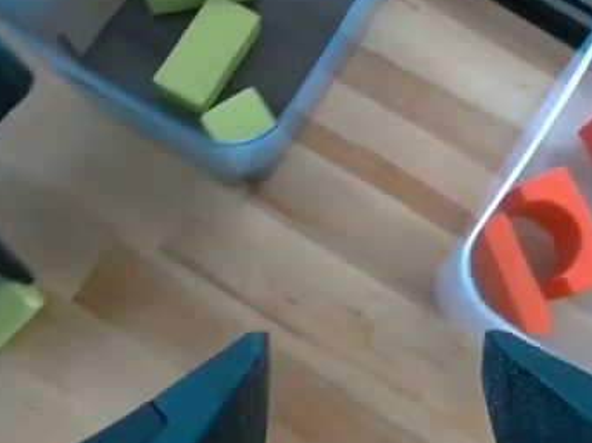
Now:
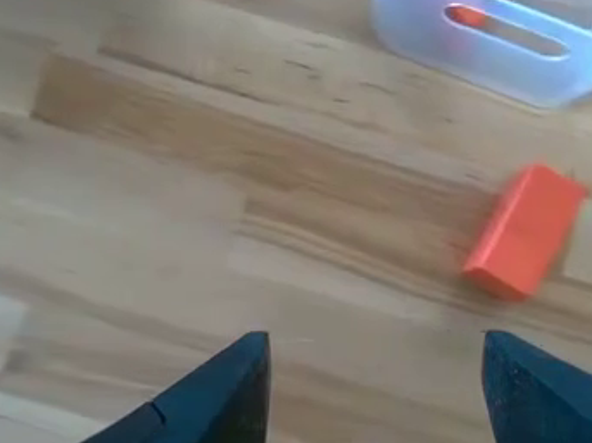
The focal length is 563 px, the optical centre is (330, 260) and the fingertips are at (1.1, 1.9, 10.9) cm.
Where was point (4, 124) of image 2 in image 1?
[48, 304]
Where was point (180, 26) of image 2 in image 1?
[243, 242]
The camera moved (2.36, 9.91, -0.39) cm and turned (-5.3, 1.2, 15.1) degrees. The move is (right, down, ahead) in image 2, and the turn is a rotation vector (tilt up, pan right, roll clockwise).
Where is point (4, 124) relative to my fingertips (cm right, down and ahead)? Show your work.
Match in image 1: (48, 304)
Lens distortion: small
With the camera's turn undone = (48, 304) rotated by (5.3, -1.2, -15.1) degrees = (50, 326)
Shift in y = 326 - 124 = 202 px
Pixels from centre = 326 - 260 = 66 px
Depth = (focal length * move down - pixels from centre * move ahead) / shift = (563 * 9.91 - 66 * (-0.39)) / 202 = (5579.33 - (-25.74)) / 202 = 5605.07 / 202 = 27.7 cm
Right of the camera ~ -16.2 cm
Down from the camera ~ -6.8 cm
Offset = (right, down, depth) - fingertips = (-16.2, -6.8, 27.7) - (1.1, 1.9, 10.9) = (-17.3, -8.7, 16.8) cm
Would the fingertips close on that exact spot? no
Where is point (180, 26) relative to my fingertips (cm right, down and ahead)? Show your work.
Match in image 1: (243, 242)
Lens distortion: small
With the camera's turn undone = (243, 242) rotated by (5.3, -1.2, -15.1) degrees = (222, 215)
Shift in y = 215 - 26 = 189 px
Pixels from centre = 215 - 260 = -45 px
Depth = (focal length * move down - pixels from centre * move ahead) / shift = (563 * 9.91 - (-45) * (-0.39)) / 189 = (5579.33 - 17.55) / 189 = 5561.78 / 189 = 29.4 cm
Right of the camera = (x - centre x) * depth / focal length = (180 - 330) * 29.4 / 563 = -7.8 cm
Down from the camera = (y - centre y) * depth / focal length = (26 - 260) * 29.4 / 563 = -12.2 cm
Offset = (right, down, depth) - fingertips = (-7.8, -12.2, 29.4) - (1.1, 1.9, 10.9) = (-8.9, -14.1, 18.5) cm
Would the fingertips close on that exact spot? no
